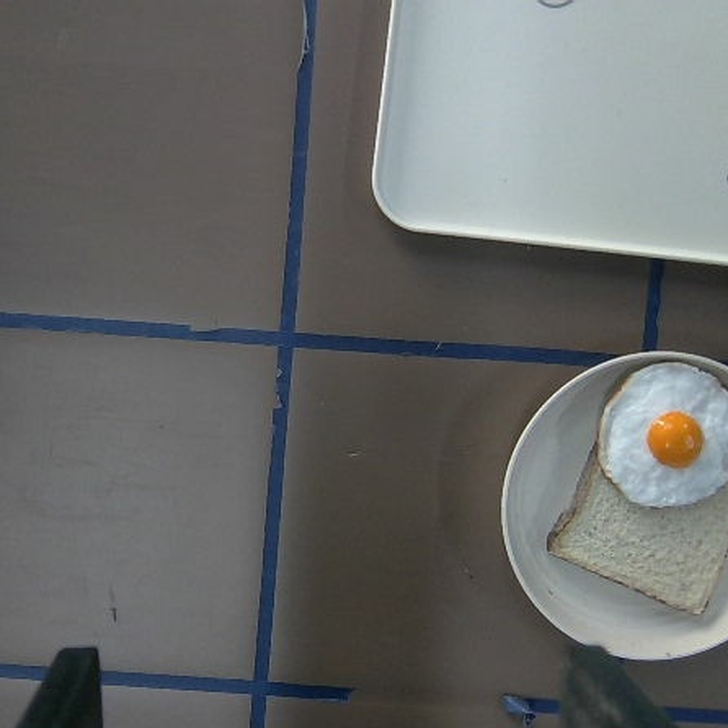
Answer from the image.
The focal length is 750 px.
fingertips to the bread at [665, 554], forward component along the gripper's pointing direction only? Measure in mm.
The bread at [665, 554] is 322 millimetres ahead.

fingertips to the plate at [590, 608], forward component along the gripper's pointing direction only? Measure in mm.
The plate at [590, 608] is 331 millimetres ahead.

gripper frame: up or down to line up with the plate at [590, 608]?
To aim directly at the plate at [590, 608], the end effector must shift, in its own frame, down.

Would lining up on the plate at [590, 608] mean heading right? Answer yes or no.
Yes

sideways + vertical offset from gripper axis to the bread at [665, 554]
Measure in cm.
Shift 25 centimetres to the right and 8 centimetres down.

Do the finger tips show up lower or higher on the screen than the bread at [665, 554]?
The finger tips are lower in the 2D image.

